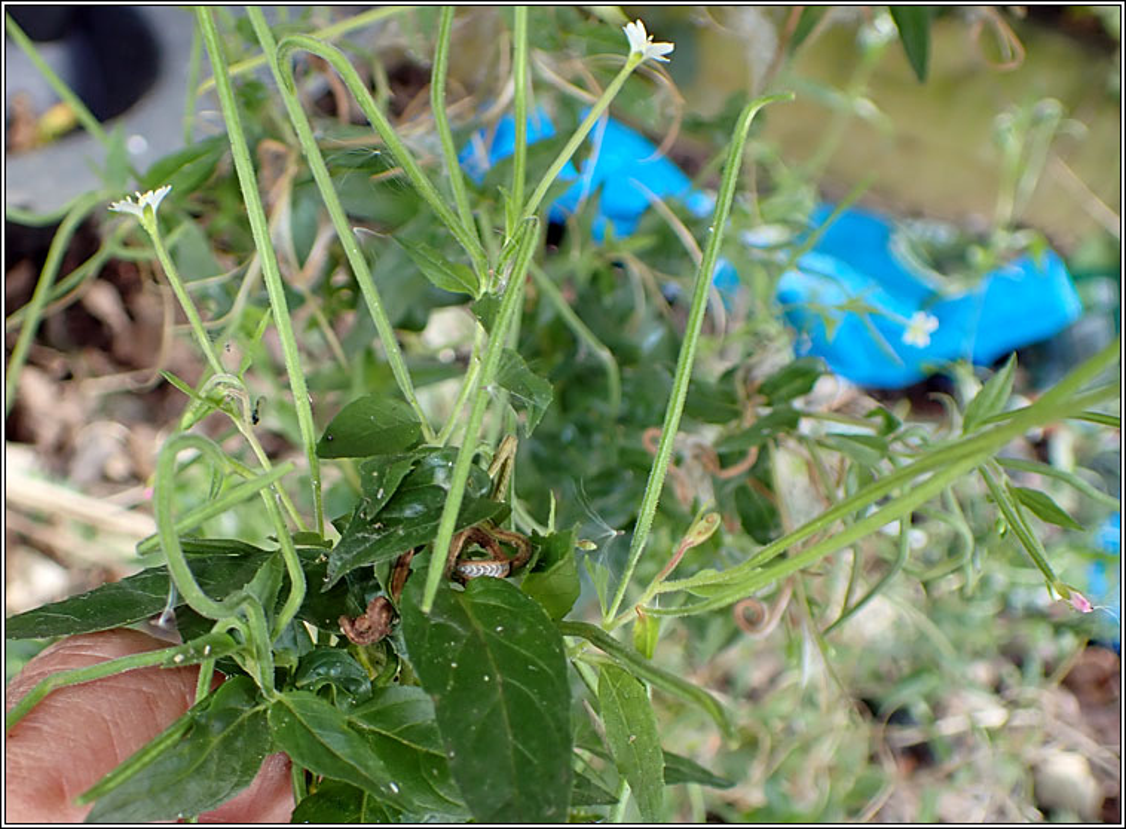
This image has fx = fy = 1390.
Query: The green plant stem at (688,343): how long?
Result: 5.8 cm.
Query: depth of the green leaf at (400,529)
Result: 14.6 cm.
